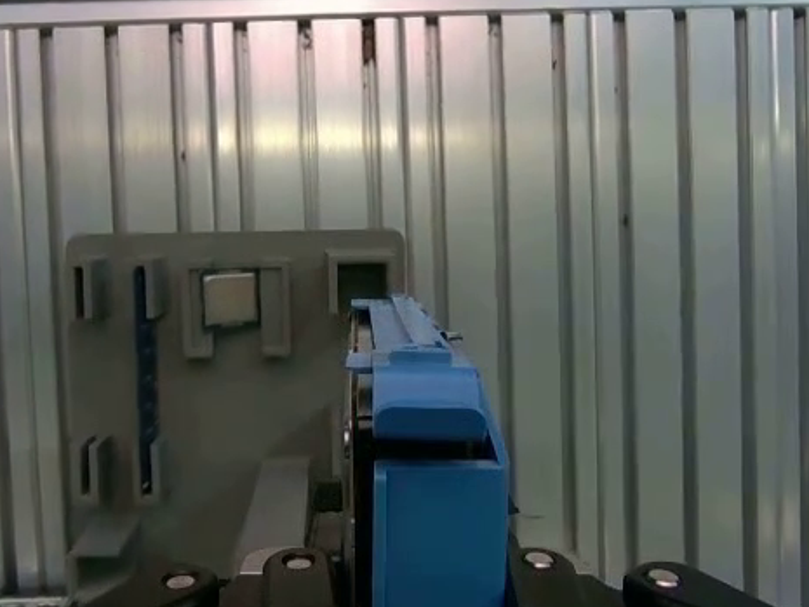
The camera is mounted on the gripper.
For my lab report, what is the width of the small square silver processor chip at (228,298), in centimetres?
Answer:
3.2 centimetres.
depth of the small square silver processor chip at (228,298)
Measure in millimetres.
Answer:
417 millimetres.
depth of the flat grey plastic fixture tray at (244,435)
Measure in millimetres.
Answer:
429 millimetres.
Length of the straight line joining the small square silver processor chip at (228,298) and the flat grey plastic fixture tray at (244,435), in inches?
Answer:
3.4 inches.
